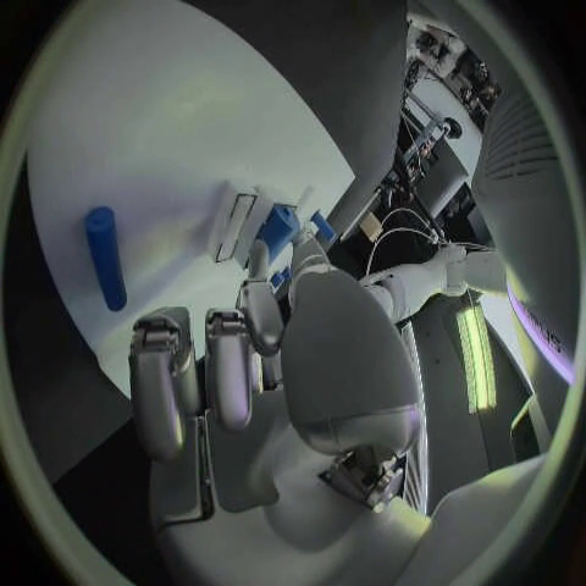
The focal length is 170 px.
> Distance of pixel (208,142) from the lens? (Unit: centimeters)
around 7.1 centimeters
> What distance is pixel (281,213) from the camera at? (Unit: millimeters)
around 140 millimeters
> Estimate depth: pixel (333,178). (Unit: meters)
around 0.231 meters
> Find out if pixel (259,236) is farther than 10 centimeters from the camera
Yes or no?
yes
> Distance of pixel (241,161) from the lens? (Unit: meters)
around 0.098 meters
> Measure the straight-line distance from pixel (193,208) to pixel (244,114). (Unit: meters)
around 0.058 meters
